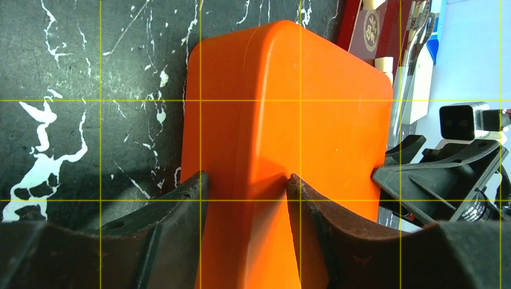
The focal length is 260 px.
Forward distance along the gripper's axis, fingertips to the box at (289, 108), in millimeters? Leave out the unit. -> 22
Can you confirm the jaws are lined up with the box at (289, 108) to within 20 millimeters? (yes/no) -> no
